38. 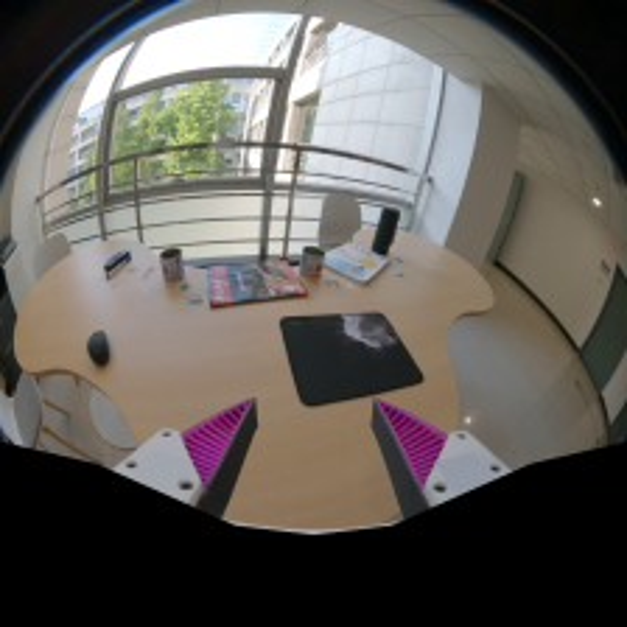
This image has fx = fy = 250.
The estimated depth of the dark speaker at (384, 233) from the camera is 0.976 metres.
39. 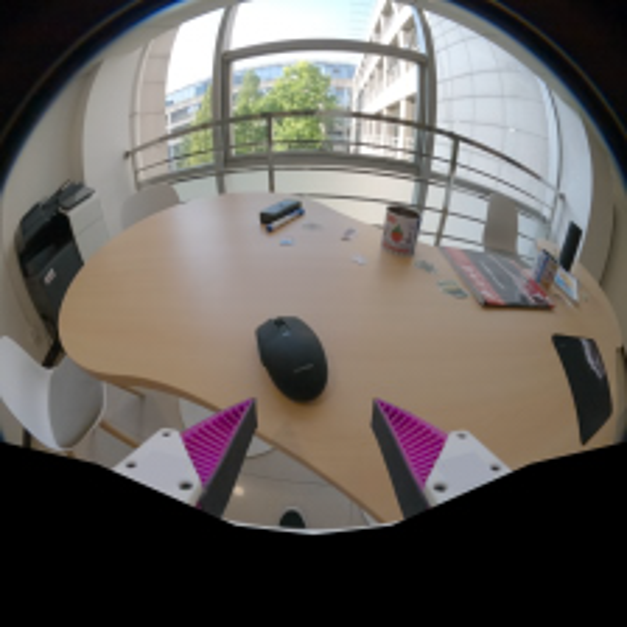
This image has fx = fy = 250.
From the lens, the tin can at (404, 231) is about 0.421 metres away.
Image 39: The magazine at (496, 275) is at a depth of 0.418 metres.
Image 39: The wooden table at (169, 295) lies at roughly 0.357 metres from the camera.
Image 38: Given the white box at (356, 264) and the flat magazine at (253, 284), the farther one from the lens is the white box.
